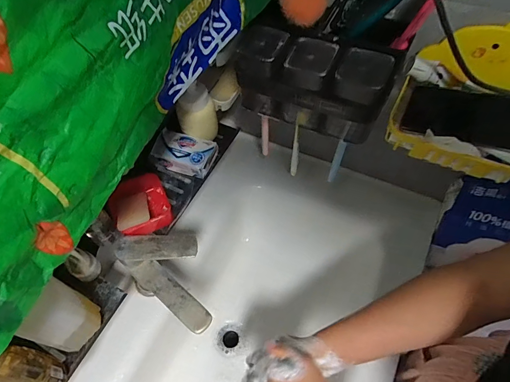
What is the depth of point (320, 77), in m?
0.459
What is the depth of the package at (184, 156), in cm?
57.5
